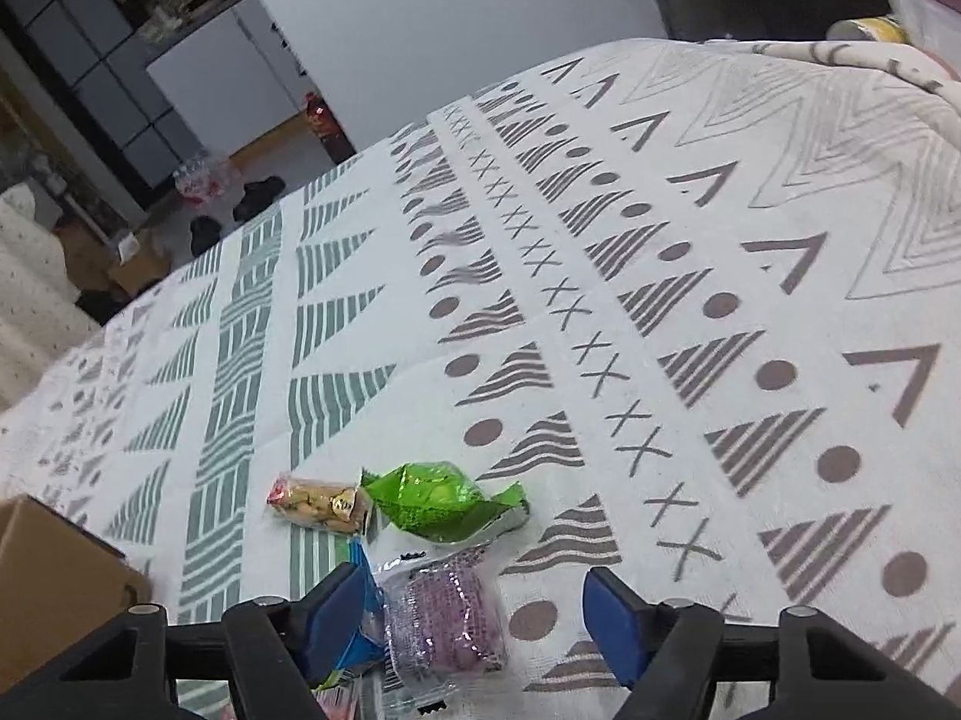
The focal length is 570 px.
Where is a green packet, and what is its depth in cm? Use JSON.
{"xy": [441, 505], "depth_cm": 19.8}
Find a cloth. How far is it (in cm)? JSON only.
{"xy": [686, 317], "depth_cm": 23.7}
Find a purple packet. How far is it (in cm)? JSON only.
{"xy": [448, 623], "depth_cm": 18.3}
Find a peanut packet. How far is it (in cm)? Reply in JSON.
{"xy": [322, 508], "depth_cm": 24.7}
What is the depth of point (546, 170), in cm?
35.4
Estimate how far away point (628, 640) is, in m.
0.101
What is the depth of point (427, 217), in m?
0.383
